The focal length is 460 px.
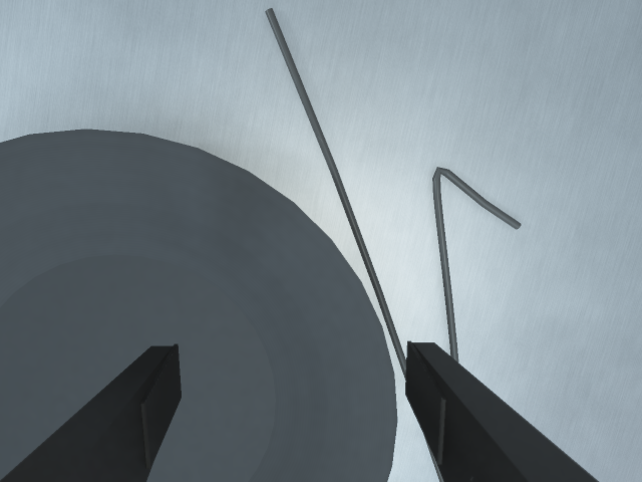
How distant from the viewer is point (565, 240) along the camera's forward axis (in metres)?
0.20

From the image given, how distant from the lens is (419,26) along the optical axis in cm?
18.4

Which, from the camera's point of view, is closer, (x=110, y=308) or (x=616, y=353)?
(x=110, y=308)

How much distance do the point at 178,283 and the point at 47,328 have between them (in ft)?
0.19

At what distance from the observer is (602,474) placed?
0.726 feet

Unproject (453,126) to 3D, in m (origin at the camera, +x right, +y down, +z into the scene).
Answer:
(0.054, -0.047, 0.191)

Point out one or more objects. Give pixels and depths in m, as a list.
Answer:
- plate (105, 280): 0.182 m

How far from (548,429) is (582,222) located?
0.10 meters

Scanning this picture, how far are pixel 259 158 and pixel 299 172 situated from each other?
17mm

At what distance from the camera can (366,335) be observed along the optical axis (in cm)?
17.8

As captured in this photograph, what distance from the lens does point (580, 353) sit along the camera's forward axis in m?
0.21

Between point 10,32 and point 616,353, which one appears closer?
point 10,32

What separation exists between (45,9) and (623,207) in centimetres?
24.8

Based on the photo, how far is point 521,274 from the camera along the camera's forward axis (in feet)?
0.67

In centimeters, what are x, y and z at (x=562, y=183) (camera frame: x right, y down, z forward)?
(10.1, -2.4, 19.9)

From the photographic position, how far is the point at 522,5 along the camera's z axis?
18.6 centimetres

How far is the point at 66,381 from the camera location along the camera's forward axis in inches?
7.34
